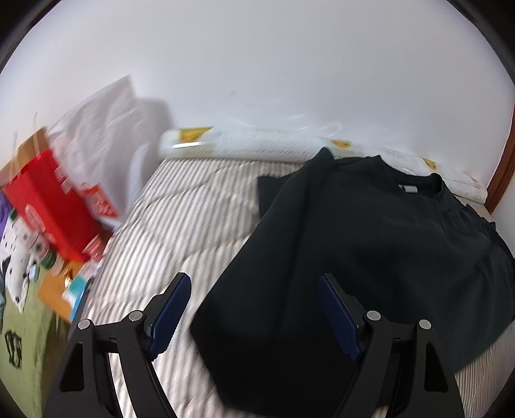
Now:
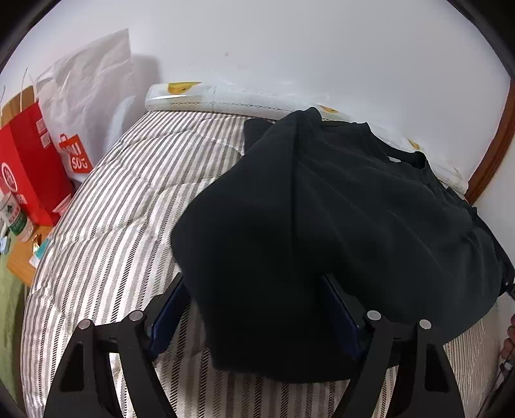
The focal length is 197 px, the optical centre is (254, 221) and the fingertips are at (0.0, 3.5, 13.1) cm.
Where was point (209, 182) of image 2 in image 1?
[226, 249]
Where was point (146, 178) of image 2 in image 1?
[170, 245]
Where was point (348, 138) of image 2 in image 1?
[361, 176]
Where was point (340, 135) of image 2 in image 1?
[352, 174]
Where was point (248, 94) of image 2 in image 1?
[259, 138]
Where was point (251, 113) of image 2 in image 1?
[265, 157]
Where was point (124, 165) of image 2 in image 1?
[148, 228]
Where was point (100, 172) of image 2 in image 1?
[126, 234]
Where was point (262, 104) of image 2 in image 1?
[274, 148]
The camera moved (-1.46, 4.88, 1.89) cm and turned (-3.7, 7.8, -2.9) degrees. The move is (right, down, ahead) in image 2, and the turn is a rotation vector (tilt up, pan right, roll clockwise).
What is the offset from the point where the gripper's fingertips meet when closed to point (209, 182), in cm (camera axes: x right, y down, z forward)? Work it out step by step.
Same point in image 1: (226, 249)
Lens distortion: small
Without the rotation = (226, 249) rotated by (3.7, -7.8, 2.9) degrees = (197, 235)
Disparity in y = 235 - 182 = 53 px
Pixels from centre = 235 - 221 = 14 px
Depth = (focal length × move down - pixels from centre × move ahead) / disparity = (197 × 4.88 - 14 × 1.89) / 53 = (961.36 - 26.46) / 53 = 934.9 / 53 = 17.6 cm
Right of the camera ≈ -4.2 cm
Down from the camera ≈ -3.5 cm
Offset = (right, down, depth) - fingertips = (-4.2, -3.5, 17.6) - (0.0, 3.5, 13.1) = (-4.2, -7.0, 4.5) cm
Between the fingers? no
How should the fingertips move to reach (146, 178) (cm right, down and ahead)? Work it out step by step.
Same point in image 1: (170, 245)
Lens distortion: too large to triangulate
Depth by eye ≈ 16.7 cm
Right of the camera ≈ -10.4 cm
Down from the camera ≈ -4.1 cm
Offset = (right, down, depth) - fingertips = (-10.4, -4.1, 16.7) - (0.0, 3.5, 13.1) = (-10.4, -7.6, 3.6) cm
Between the fingers? no
